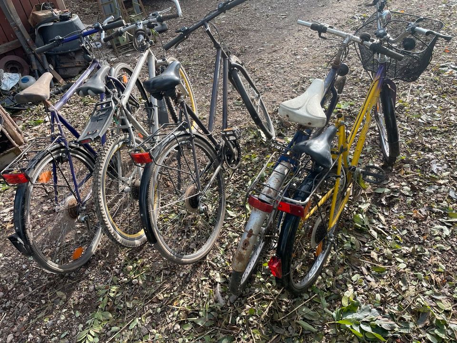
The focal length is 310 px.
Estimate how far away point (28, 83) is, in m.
6.355
